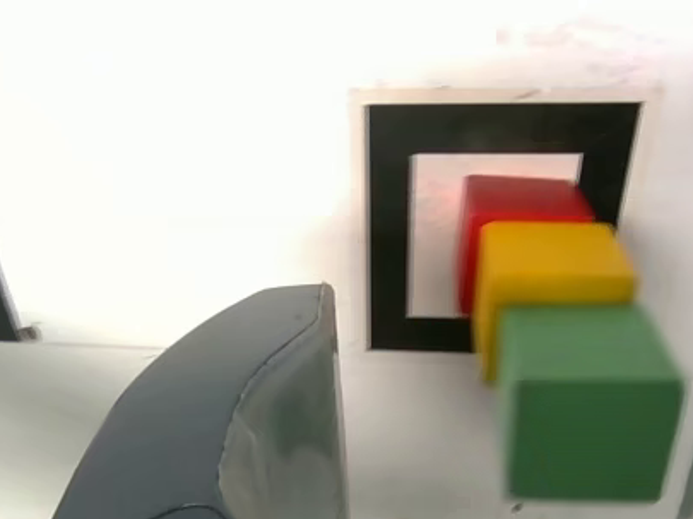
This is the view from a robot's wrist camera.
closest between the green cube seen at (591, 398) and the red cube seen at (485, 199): green cube
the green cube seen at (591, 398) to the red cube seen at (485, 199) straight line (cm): 10.2
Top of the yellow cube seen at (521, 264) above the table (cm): 8.2
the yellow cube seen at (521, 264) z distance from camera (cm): 19.2
